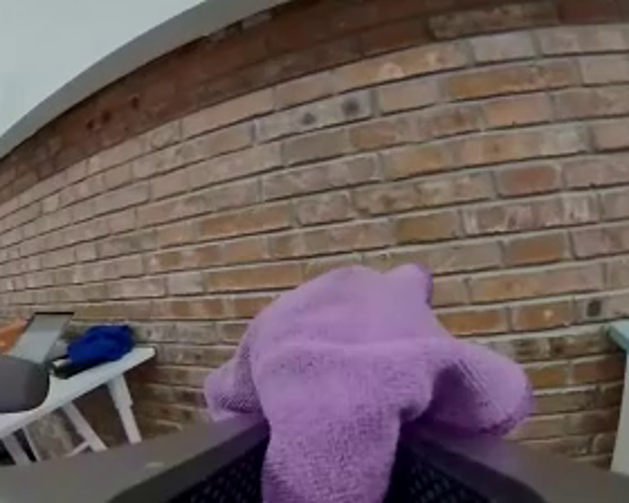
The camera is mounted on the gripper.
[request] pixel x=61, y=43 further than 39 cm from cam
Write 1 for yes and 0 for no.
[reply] 1
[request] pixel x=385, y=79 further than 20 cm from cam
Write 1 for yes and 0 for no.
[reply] 1
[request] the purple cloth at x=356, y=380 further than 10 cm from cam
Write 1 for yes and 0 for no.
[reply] 0
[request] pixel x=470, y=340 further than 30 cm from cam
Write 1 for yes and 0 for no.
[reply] 1
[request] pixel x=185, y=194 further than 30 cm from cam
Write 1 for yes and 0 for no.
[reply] 1
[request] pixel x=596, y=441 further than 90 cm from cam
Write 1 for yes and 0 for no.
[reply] 0
